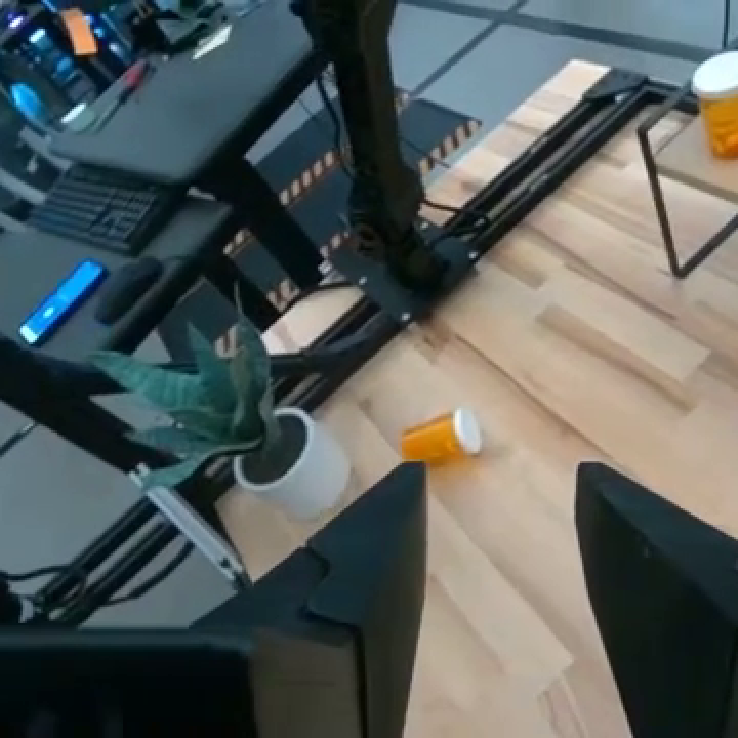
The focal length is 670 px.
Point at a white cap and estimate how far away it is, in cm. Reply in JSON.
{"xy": [726, 72], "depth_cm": 47.8}
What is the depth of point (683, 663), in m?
0.070
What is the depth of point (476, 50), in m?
2.930
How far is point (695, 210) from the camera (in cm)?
70.7
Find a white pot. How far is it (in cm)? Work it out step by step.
Position in the image: (308, 490)
Opposite edges: (268, 499), (327, 431)
Size in the image = sqrt((327 - 268)^2 + (499 - 431)^2) = 90 px
Actual size ≈ 8.8 cm
Depth = focal length * actual size / size in the image = 670 * 8.8 / 90 = 65.5 cm
